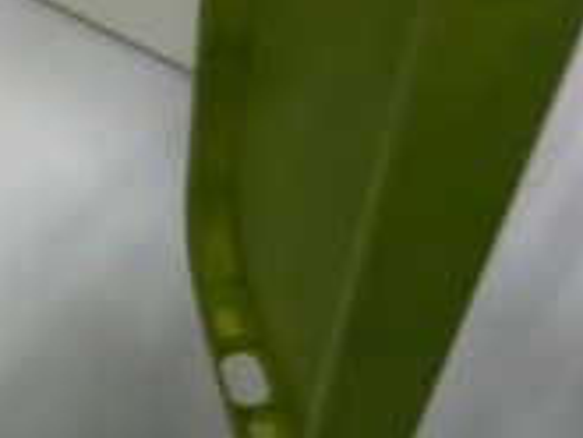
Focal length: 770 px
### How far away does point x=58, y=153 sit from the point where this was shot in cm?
29.0 cm

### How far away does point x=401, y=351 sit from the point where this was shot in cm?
8.5 cm

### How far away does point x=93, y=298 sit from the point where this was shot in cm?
25.2 cm

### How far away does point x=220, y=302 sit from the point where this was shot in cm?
15.1 cm

